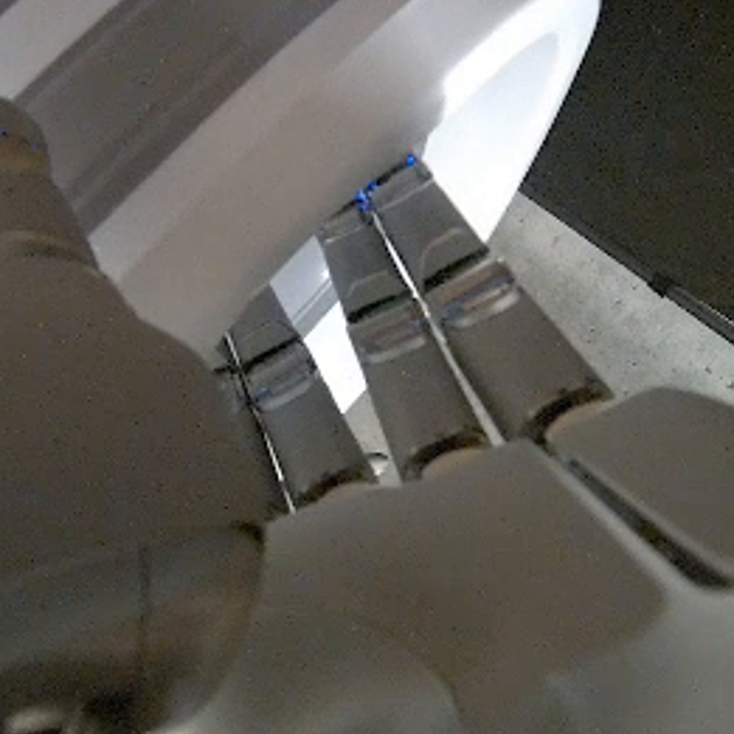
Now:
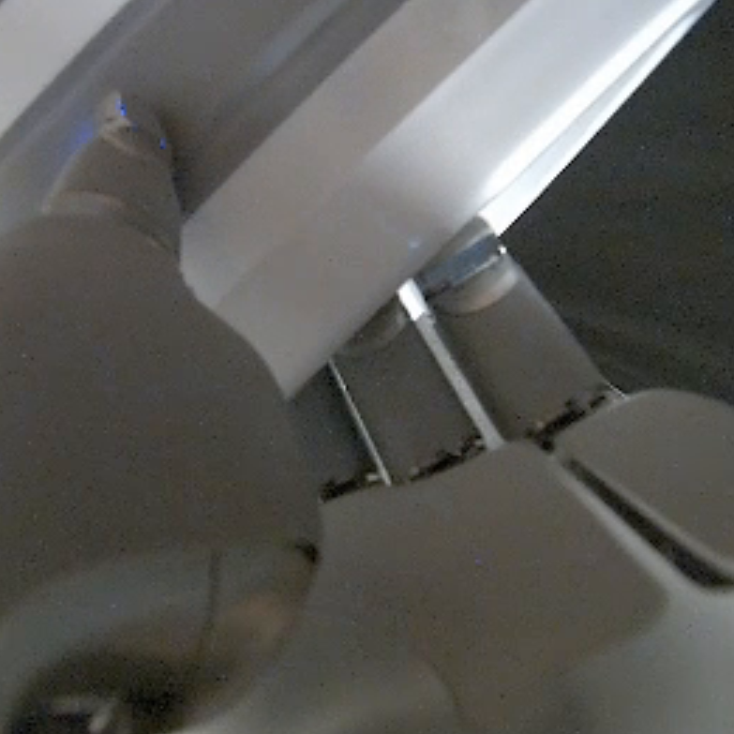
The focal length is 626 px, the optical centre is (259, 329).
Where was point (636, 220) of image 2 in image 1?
out of view
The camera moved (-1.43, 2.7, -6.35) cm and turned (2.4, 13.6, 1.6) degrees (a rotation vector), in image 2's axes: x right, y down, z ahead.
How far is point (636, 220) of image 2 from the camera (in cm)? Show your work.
Same point in image 1: out of view, so can't triangulate
Depth by eye ≈ 65.2 cm
